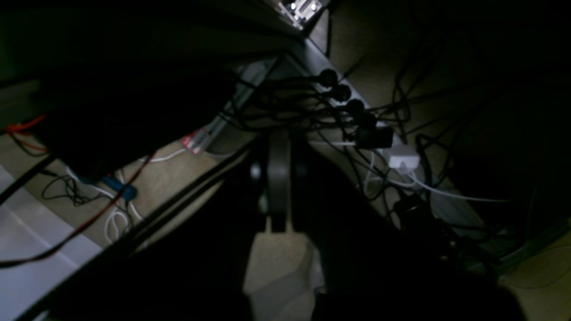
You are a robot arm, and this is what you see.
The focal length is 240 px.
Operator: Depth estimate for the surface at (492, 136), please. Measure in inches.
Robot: 25.8 inches
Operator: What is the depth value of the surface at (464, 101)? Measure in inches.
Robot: 25.4 inches
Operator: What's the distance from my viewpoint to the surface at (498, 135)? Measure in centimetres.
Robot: 65.2 centimetres
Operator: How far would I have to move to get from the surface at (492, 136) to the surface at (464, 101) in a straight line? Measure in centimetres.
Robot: 12.5 centimetres
